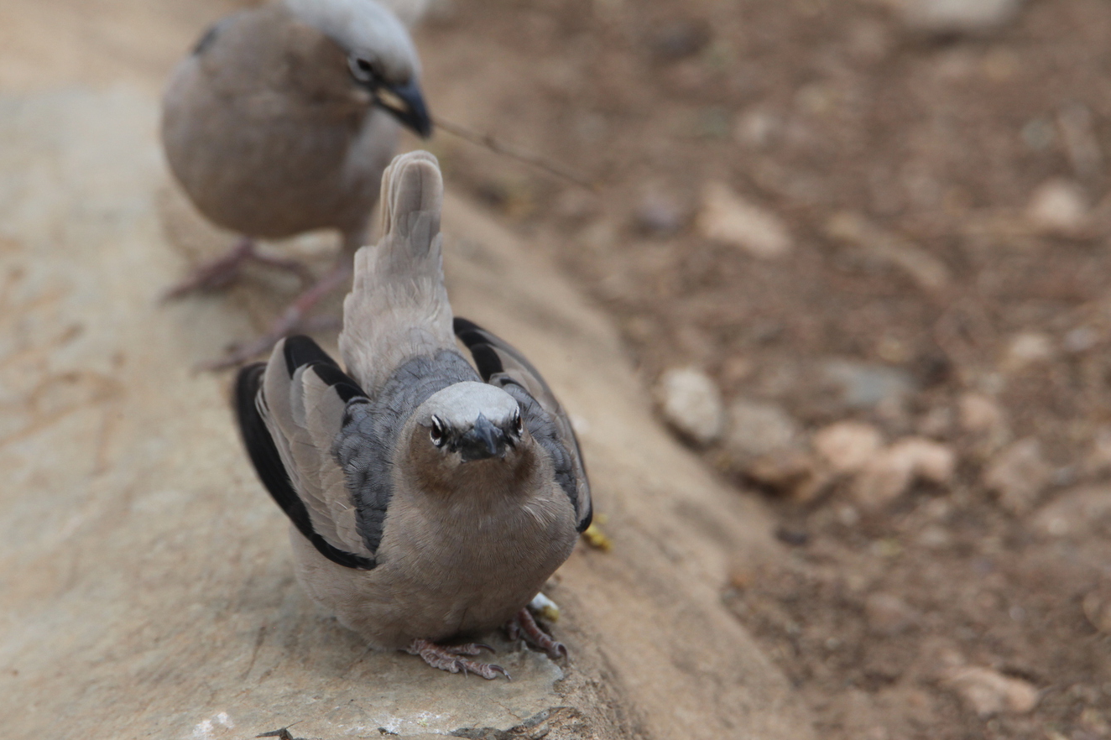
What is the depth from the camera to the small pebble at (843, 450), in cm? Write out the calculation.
Edges: (831, 468), (875, 427)
Actual span parallel to the image plane ~ 30.7 cm
Apparent span = sqrt((875 - 831)**2 + (468 - 427)**2) = 60 px
Focal length ~ 1150 px
Distance from the camera = focal length * actual span / apparent span = 1150 * 30.7 / 60 = 588.4 cm
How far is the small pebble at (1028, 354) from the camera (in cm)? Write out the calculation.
Edges: (1001, 364), (1053, 345)
Actual span parallel to the image plane ~ 30.6 cm
Apparent span = sqrt((1053 - 1001)**2 + (364 - 345)**2) = 55 px
Distance from the camera = focal length * actual span / apparent span = 1150 * 30.6 / 55 = 639.8 cm
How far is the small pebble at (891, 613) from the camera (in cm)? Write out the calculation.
Edges: (864, 613), (917, 613)
Actual span parallel to the image plane ~ 23.0 cm
Apparent span = 917 - 864 = 53 px
Distance from the camera = focal length * actual span / apparent span = 1150 * 23.0 / 53 = 499.1 cm
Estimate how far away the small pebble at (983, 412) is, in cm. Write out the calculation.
Edges: (958, 413), (1002, 413)
Actual span parallel to the image plane ~ 23.1 cm
Apparent span = 1002 - 958 = 44 px
Distance from the camera = focal length * actual span / apparent span = 1150 * 23.1 / 44 = 603.8 cm
